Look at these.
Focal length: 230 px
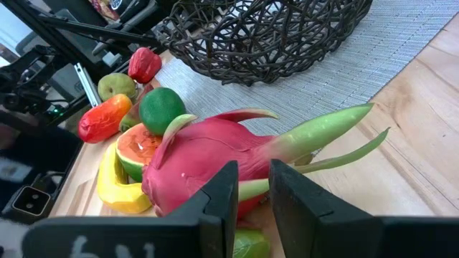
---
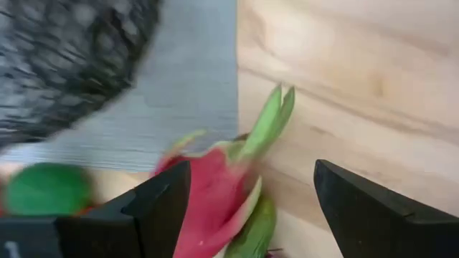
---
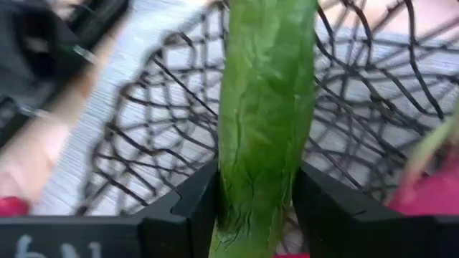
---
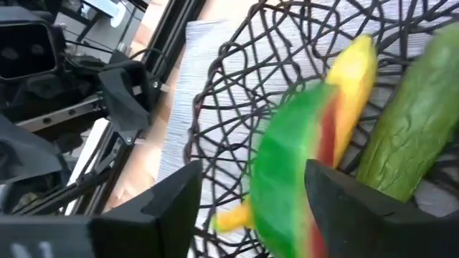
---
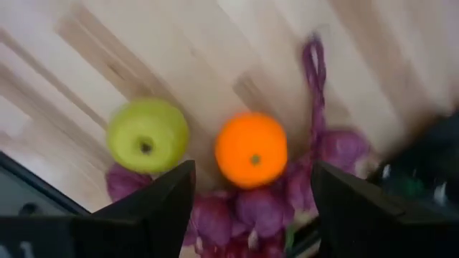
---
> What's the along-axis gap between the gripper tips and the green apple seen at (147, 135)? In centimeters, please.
8.1
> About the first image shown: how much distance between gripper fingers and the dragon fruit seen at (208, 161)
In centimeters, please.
6.1
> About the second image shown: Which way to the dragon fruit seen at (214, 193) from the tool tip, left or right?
left
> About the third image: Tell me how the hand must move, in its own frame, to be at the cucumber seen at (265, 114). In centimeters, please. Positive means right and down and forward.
[0.1, -3.4, -2.4]
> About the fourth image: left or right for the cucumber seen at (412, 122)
right
